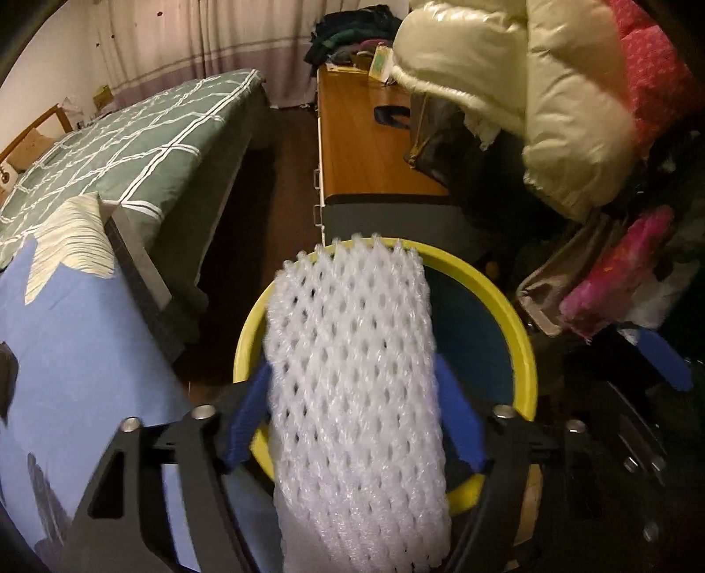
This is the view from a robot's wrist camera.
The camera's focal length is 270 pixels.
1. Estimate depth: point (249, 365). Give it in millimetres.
177 mm.
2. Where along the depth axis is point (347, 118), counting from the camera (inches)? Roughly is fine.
29 in.
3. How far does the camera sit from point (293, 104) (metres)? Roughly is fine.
2.16 m.
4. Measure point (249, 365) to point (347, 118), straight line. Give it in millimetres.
811 mm.
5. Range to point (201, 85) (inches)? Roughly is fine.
46 in.
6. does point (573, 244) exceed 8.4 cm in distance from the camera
Yes.
